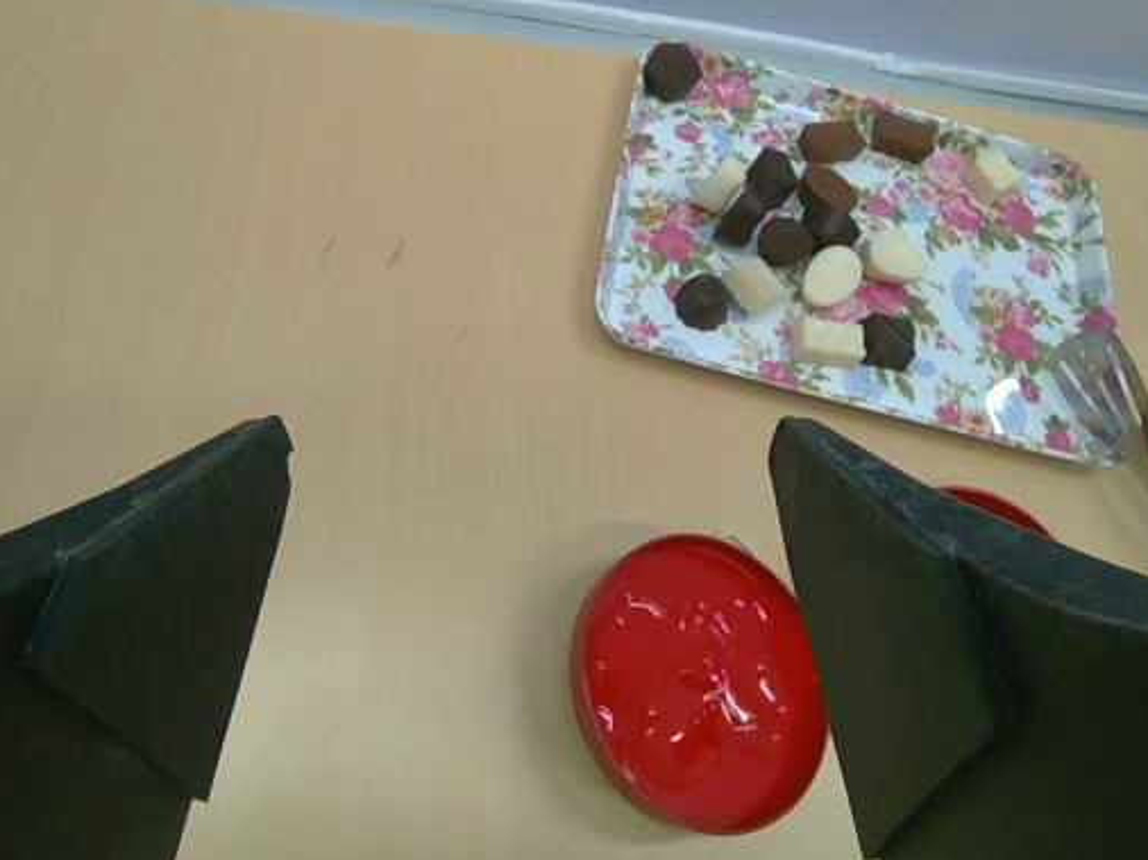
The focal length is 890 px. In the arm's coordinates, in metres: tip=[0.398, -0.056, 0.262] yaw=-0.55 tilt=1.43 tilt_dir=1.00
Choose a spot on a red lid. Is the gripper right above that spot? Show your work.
Red lid: pixel (697, 681)
Going straight down, the gripper lands at: (435, 684)
Error right in the picture ≈ 0.103 m
Error up in the picture ≈ 0.001 m
Picture right, in the arm's axes = (cos(yaw), sin(yaw)) = (cos(-0.55), sin(-0.55)) = (0.853, -0.523)
Picture up, in the arm's axes = (-sin(yaw), cos(yaw)) = (0.523, 0.853)
Move = error right * picture right + error up * picture up = 0.103 * (0.853, -0.523) + 0.001 * (0.523, 0.853) = (0.088, -0.053) m
Goal = tip + move = (0.398, -0.056) + (0.088, -0.053) = (0.486, -0.109) m
Length of the move = sqrt(0.088^2 + (-0.053)^2) = 0.103 m
Lined up (within 0.02 m)? 0.103 >= 0.02, so no
